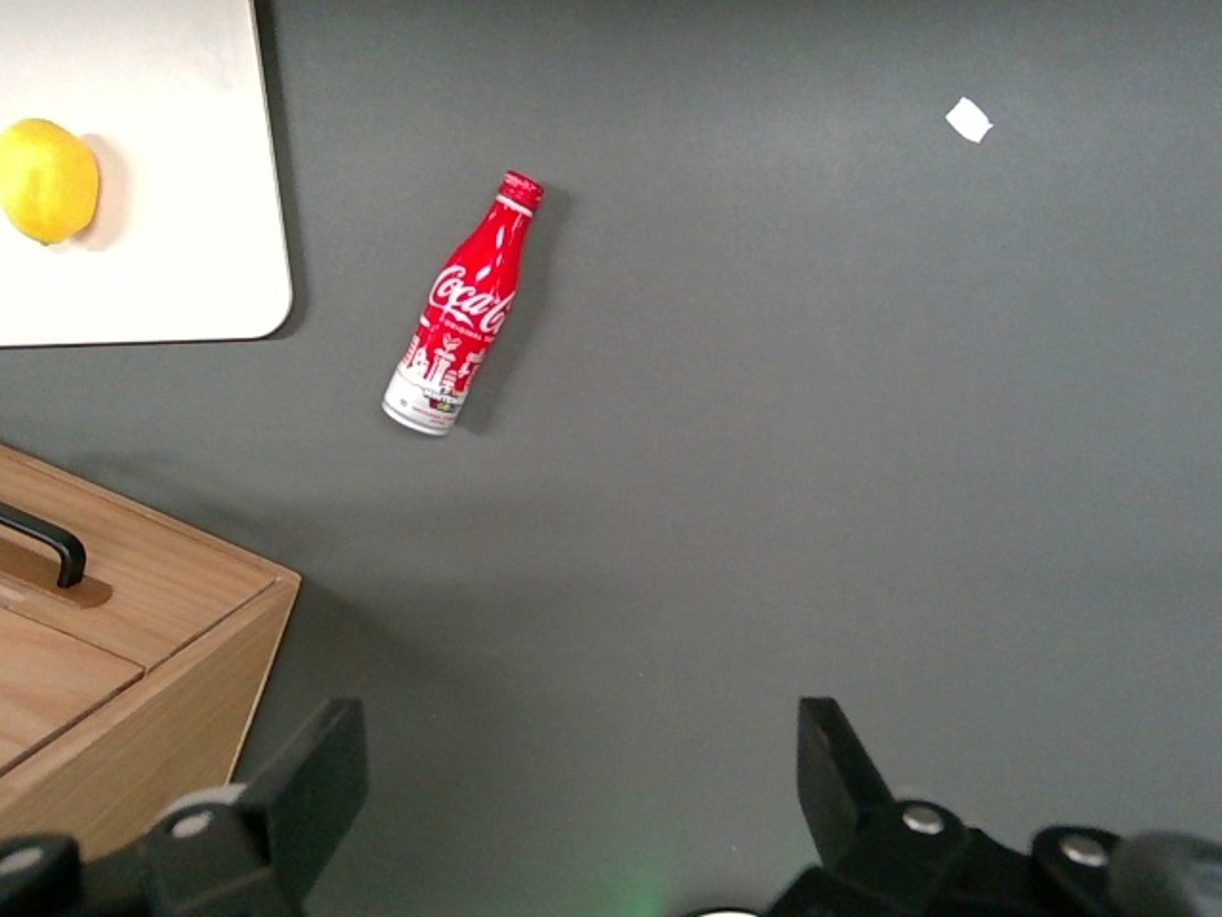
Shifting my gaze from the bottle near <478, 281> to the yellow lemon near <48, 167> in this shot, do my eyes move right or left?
left
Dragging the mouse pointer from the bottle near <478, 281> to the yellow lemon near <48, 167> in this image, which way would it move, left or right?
left
